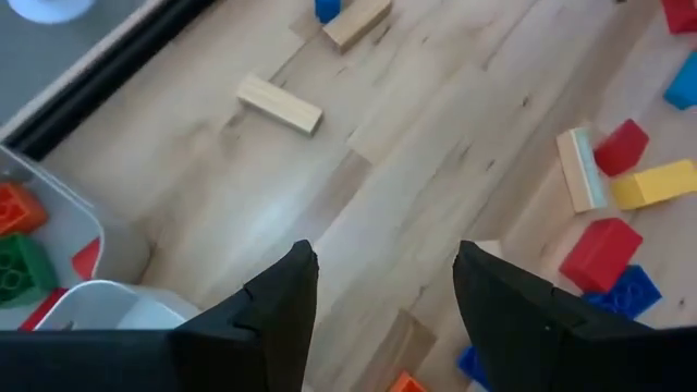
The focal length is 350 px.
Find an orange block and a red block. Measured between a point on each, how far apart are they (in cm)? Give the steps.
Orange block: pixel (23, 212), depth ≈ 27.0 cm
Red block: pixel (596, 261), depth ≈ 29.0 cm
Gap across the image ≈ 45.9 cm
Depth gap = 29.0 - 27.0 = 2.0 cm
Straight-line distance = sqrt(gap across the image^2 + depth gap^2) = sqrt(45.9^2 + 2.0^2) = 45.9 cm
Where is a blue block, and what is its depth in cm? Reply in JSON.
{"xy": [633, 295], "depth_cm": 29.6}
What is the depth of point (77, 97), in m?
0.295
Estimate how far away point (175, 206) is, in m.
0.299
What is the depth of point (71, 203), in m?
0.289
